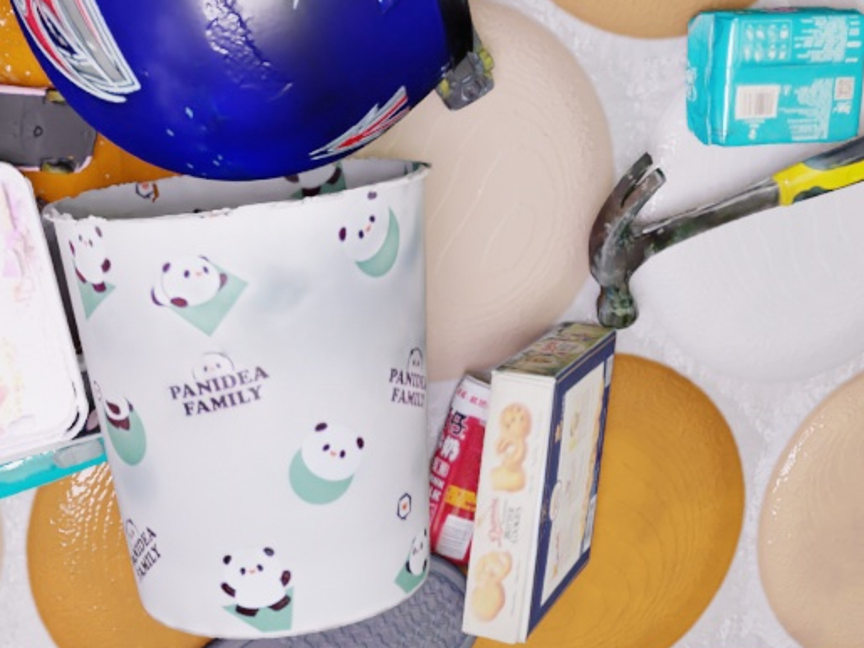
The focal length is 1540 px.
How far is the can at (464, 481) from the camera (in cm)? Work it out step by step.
Endpoints: (472, 373), (449, 561)
Actual span ~ 13.5 cm
Span in pixels = sqrt((472 - 449)**2 + (561 - 373)**2) = 189 px
Distance from the camera = focal length * actual span / span in pixels = 1540 * 13.5 / 189 = 110.0 cm
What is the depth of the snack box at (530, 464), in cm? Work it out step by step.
Endpoints: (556, 326), (518, 644)
Actual span ~ 21.9 cm
Span in pixels = sqrt((556 - 518)**2 + (644 - 326)**2) = 320 px
Distance from the camera = focal length * actual span / span in pixels = 1540 * 21.9 / 320 = 105.4 cm
